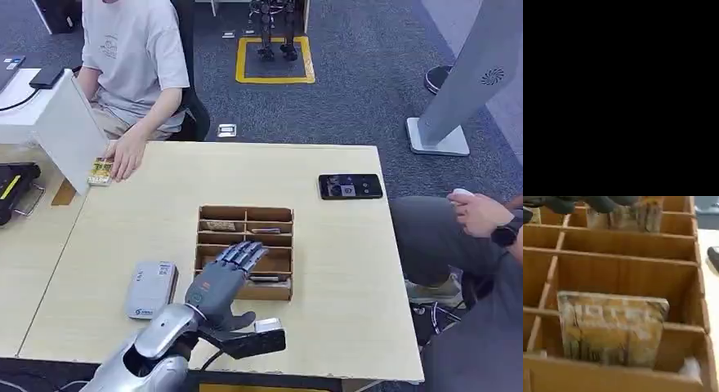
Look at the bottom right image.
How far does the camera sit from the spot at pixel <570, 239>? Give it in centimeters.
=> 21.5
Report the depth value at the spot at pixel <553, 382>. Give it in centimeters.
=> 16.3
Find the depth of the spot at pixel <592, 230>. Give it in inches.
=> 8.4
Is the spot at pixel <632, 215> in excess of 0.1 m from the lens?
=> yep
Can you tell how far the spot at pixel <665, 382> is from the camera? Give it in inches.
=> 6.2
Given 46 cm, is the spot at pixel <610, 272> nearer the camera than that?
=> yep
